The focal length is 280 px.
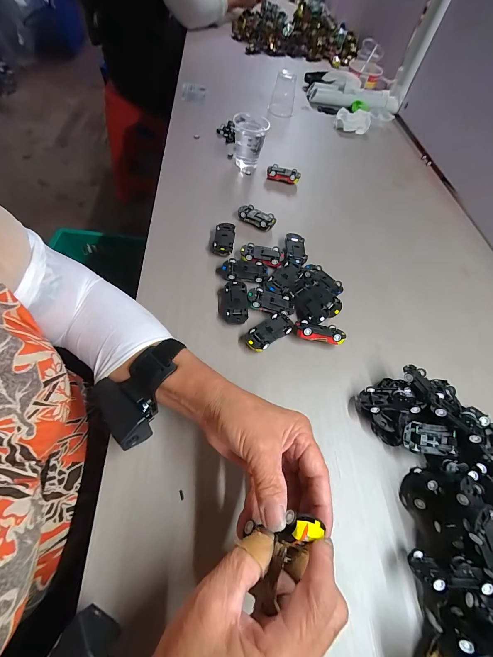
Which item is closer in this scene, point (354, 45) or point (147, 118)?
point (354, 45)

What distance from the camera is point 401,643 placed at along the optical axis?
0.236 m

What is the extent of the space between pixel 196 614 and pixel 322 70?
3.772 feet

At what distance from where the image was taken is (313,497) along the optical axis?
0.701 ft

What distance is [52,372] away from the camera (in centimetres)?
25.1

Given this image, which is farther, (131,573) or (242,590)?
(131,573)

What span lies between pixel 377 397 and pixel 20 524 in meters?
0.334

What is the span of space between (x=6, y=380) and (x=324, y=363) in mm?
312

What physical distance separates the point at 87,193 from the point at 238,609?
6.168 ft

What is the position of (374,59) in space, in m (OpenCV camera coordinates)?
(0.354, -0.740, 0.782)

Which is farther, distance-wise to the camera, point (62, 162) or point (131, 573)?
point (62, 162)

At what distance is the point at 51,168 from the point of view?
1.577m

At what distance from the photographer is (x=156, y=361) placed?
26.2 centimetres

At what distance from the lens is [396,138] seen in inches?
27.10

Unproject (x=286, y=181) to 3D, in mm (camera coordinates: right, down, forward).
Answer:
(77, -280, 543)

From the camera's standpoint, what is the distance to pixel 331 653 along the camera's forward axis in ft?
0.750

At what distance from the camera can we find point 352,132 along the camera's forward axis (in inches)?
27.35

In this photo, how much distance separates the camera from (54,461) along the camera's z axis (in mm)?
284

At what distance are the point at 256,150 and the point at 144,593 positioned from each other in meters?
0.677

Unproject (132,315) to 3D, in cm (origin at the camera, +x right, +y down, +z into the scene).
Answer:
(-12.0, -1.3, 29.8)

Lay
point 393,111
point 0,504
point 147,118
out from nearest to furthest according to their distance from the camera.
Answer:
point 0,504 → point 393,111 → point 147,118

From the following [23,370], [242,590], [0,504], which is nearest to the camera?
[242,590]

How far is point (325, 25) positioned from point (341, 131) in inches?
20.33
